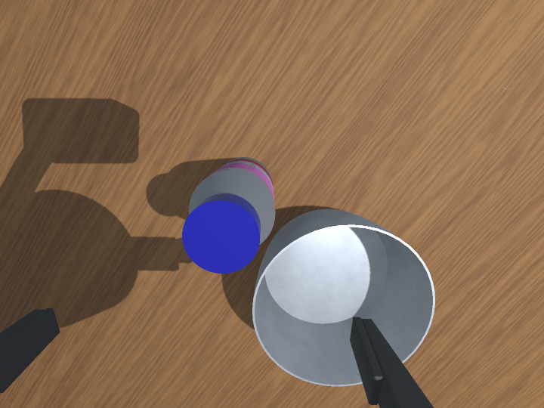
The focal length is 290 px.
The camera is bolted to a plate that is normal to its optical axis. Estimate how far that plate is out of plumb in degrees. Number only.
76
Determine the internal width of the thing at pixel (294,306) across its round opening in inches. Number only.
4.4
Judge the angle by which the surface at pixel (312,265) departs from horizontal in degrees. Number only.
0
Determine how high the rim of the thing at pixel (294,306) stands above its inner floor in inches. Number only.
2.2
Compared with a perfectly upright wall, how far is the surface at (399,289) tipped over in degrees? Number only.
8
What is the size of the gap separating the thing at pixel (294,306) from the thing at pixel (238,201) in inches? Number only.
0.6
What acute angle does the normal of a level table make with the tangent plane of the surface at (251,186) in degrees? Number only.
21
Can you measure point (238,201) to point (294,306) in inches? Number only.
6.3
